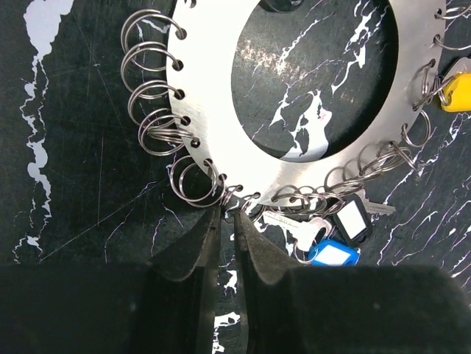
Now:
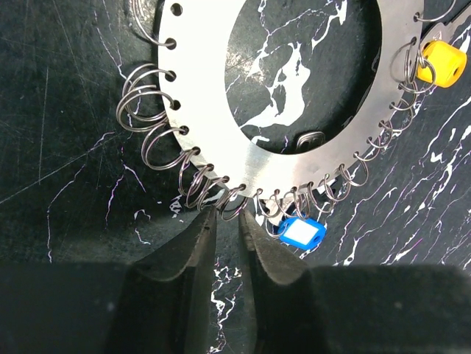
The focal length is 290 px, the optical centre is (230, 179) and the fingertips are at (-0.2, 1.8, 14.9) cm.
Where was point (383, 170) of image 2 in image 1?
[419, 196]
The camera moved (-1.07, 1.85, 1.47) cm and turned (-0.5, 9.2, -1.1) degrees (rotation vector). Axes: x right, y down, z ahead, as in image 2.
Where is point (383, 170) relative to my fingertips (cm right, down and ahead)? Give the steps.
Match in image 1: (419, 196)
Lens distortion: small
With the camera's turn undone = (419, 196) rotated by (0.5, -9.2, 1.1) degrees = (358, 195)
Disparity in x = 358 - 383 = -25 px
Pixels from centre = 358 - 230 = 128 px
Depth = (focal length * move right - pixels from centre * move ahead) / disparity = (290 * (-1.07) - 128 * 1.47) / (-25) = (-310.3 - 188.16) / (-25) = -498.46 / (-25) = 19.9 cm
Right of the camera = (x - centre x) * depth / focal length = (383 - 230) * 19.9 / 290 = 10.5 cm
Down from the camera = (y - centre y) * depth / focal length = (170 - 179) * 19.9 / 290 = -0.6 cm
From the fingertips = (right, down, depth) - fingertips = (10.5, -0.6, 19.9) - (-0.2, 1.8, 14.9) = (10.7, -2.4, 5.0) cm
Would closing now pinch that exact spot? no
